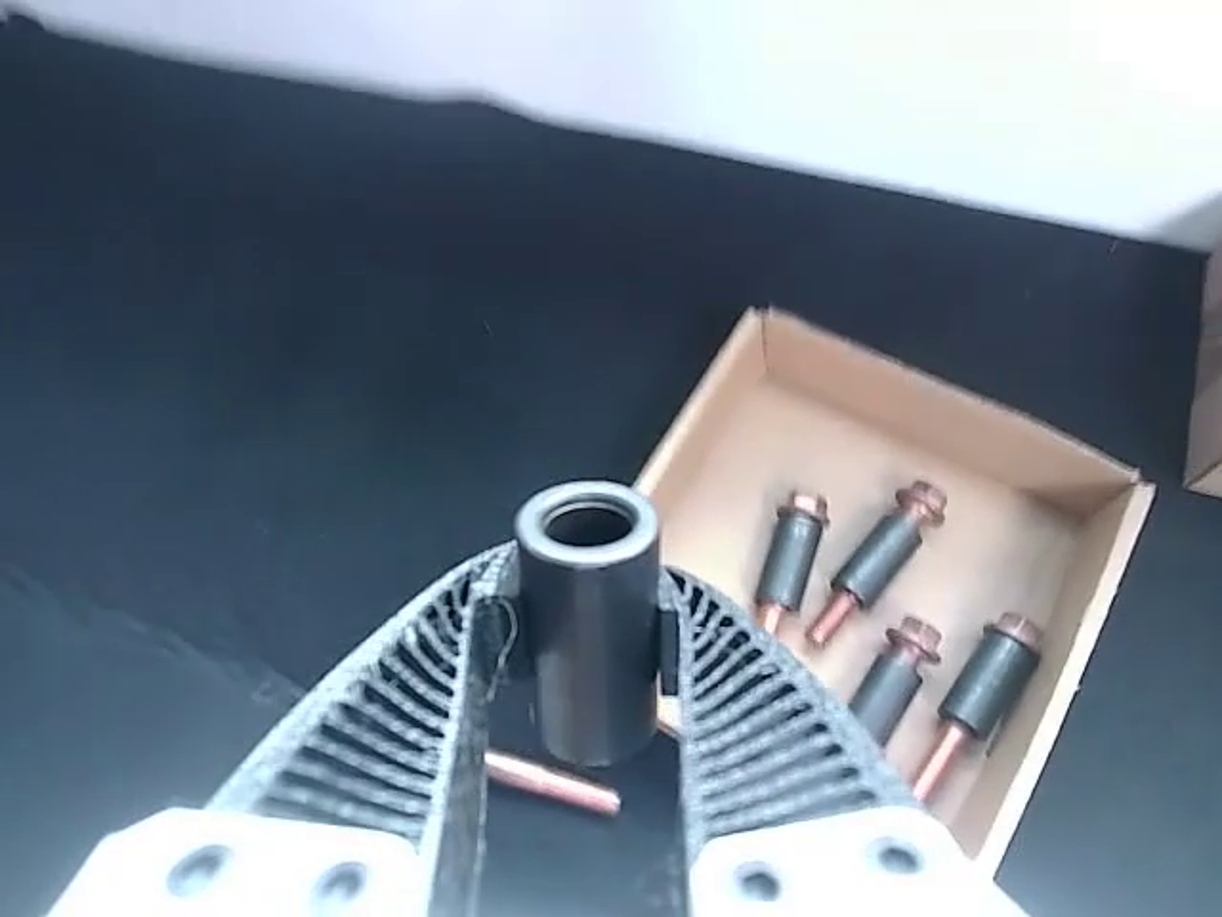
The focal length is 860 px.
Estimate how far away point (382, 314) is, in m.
0.405
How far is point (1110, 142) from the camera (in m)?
0.341
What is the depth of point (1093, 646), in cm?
31.1
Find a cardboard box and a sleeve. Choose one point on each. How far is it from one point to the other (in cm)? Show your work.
Cardboard box: pixel (1098, 501), depth ~ 31.1 cm
Sleeve: pixel (589, 619), depth ~ 11.7 cm
Gap in the image plane ~ 17.9 cm
Depth gap = 31.1 - 11.7 = 19.4 cm
Total distance = sqrt(gap in the image plane**2 + depth gap**2) = sqrt(17.9**2 + 19.4**2) = 26.4 cm
